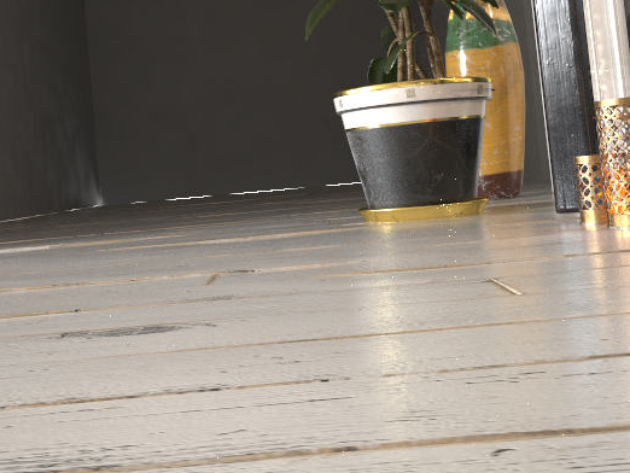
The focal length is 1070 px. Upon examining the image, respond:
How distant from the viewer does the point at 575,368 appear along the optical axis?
2.03 ft

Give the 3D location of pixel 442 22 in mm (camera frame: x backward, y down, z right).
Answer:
(-6625, -1336, 797)

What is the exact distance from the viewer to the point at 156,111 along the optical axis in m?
8.79

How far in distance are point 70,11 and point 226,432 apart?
26.3ft

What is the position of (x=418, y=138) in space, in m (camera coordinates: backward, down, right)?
(-2.28, -0.21, 0.22)

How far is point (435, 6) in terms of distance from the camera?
6.85m

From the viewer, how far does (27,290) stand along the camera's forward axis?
55.9 inches

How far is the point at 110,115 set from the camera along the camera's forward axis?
8.79 metres

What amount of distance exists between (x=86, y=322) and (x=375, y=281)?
321mm

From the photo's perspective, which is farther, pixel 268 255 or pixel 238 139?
pixel 238 139

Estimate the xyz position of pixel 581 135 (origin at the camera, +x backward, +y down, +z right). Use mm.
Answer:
(-1871, -176, 458)

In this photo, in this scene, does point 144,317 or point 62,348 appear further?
point 144,317

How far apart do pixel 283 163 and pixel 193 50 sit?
1.21 m

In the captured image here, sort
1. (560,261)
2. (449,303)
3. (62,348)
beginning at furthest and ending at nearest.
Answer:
1. (560,261)
2. (449,303)
3. (62,348)

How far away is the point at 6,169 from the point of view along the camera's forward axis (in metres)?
5.96

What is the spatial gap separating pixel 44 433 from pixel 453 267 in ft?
2.54

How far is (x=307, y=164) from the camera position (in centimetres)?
884

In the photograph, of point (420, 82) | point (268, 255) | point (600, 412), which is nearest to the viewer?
point (600, 412)

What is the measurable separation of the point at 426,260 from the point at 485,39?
1.69 metres

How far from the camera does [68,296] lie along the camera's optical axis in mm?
1283

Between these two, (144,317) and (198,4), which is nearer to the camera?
(144,317)

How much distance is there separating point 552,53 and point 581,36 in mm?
59

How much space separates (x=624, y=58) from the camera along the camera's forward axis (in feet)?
5.93
